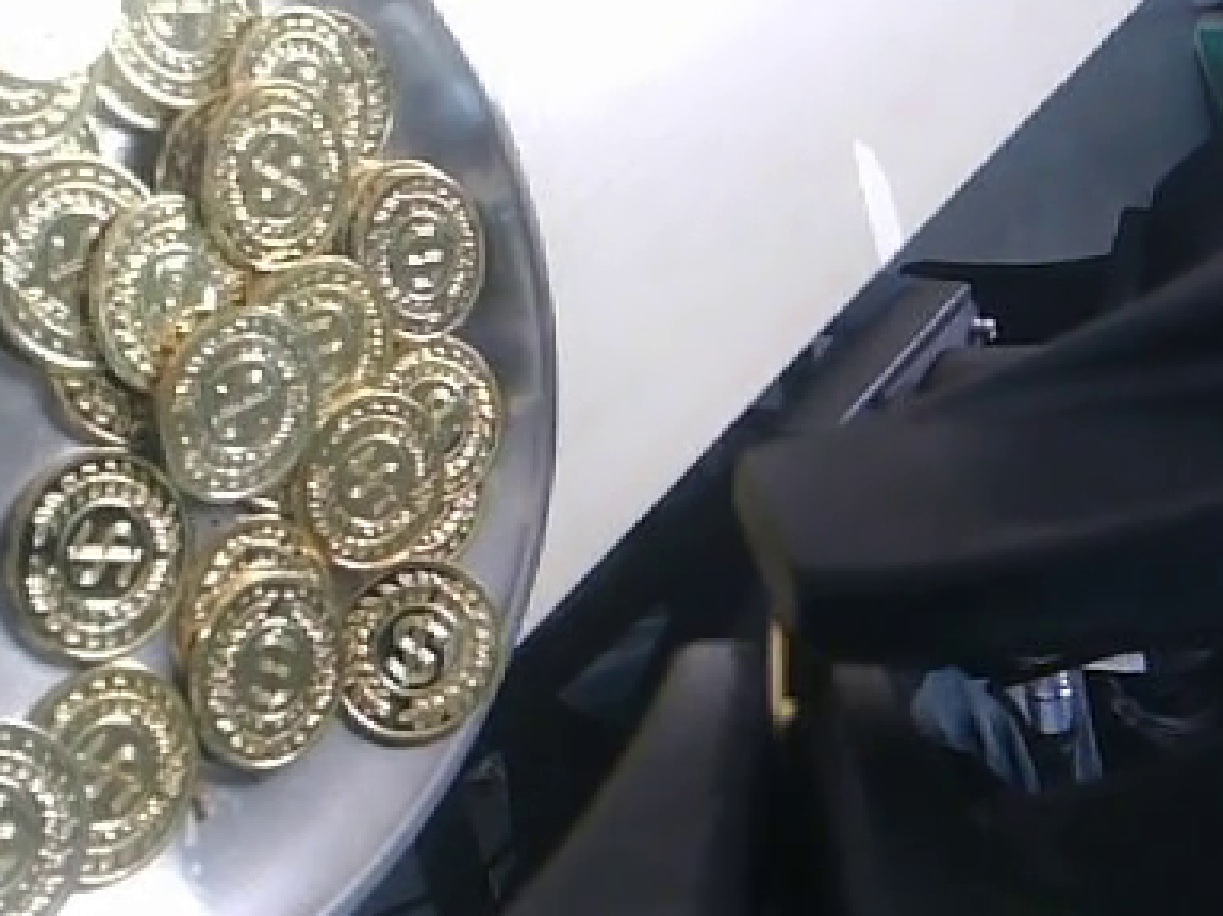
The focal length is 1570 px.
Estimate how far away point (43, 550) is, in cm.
24.8
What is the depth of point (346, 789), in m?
0.294
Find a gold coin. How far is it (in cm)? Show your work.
Position in the image: (416, 630)
Opposite edges: (421, 566), (421, 742)
Size in pixels = 742 − 566 = 176 px
True size ≈ 3.4 cm
Distance from the camera = focal length × true size / size in pixels = 1570 × 3.4 / 176 = 30.3 cm
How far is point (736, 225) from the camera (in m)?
0.439
